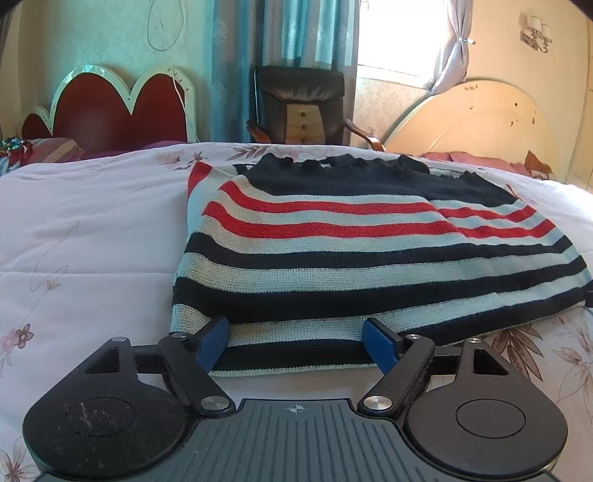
[request] What's the distance from my viewpoint to point (398,90)? Answer in a sentence.
[reply] That's 54.7 inches.
[request] If you stretched a string from point (219,192) straight to point (426,317), how long would it be? Tell me briefly.
[reply] About 7.2 inches, straight-line.
[request] distance camera point (426,317)
Answer in a sentence.
[reply] It's 6.0 inches away.
[request] Measure the straight-line distance from point (343,455) to point (254,101). Tell me briefly.
[reply] Approximately 54.5 inches.
[request] From point (398,90), how far is point (236,344)? Tell me briefly.
[reply] About 69.6 inches.
[request] closer to camera: point (254,101) or point (343,455)? Answer in a sentence.
[reply] Point (343,455) is closer to the camera.
[request] Does point (219,192) fall at a range of less than 4 inches from the camera?
[reply] No
[request] Work out whether point (236,344) or point (487,138) is the more distant one. Tell me briefly.
[reply] Looks like point (487,138).
